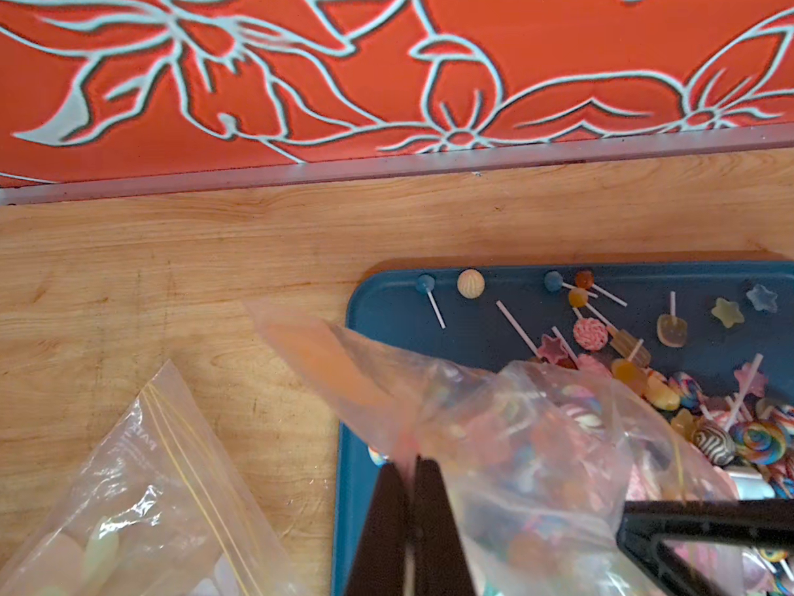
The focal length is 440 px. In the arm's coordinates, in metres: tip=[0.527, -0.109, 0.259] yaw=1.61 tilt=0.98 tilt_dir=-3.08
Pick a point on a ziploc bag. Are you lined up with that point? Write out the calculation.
Ziploc bag: at (153, 557)
Spot straight below the gripper: (417, 494)
Offset right in the image: about -0.174 m
Offset up in the image: about -0.033 m
Image right, in the arm's axes = (cos(yaw), sin(yaw)) = (cos(1.61), sin(1.61)) = (-0.039, 0.999)
Image up, in the arm's axes = (-sin(yaw), cos(yaw)) = (-0.999, -0.039)
Move = offset right * image right + offset up * image up = -0.174 * (-0.039, 0.999) + (-0.033) * (-0.999, -0.039) = (0.040, -0.173) m
Target = tip + move = (0.527, -0.109) + (0.040, -0.173) = (0.567, -0.282) m
Distance to move = sqrt(0.040^2 + (-0.173)^2) = 0.178 m
Lined up (within 0.02 m)? 0.178 >= 0.02, so no
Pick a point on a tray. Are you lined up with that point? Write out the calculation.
Tray: at (388, 309)
Spot straight below the gripper: (417, 494)
Offset right in the image: about -0.020 m
Offset up in the image: about 0.122 m
Image right, in the arm's axes = (cos(yaw), sin(yaw)) = (cos(1.61), sin(1.61)) = (-0.039, 0.999)
Image up, in the arm's axes = (-sin(yaw), cos(yaw)) = (-0.999, -0.039)
Move = offset right * image right + offset up * image up = -0.020 * (-0.039, 0.999) + 0.122 * (-0.999, -0.039) = (-0.121, -0.025) m
Target = tip + move = (0.527, -0.109) + (-0.121, -0.025) = (0.406, -0.134) m
Distance to move = sqrt((-0.121)^2 + (-0.025)^2) = 0.124 m
Lined up (within 0.02 m)? 0.124 >= 0.02, so no
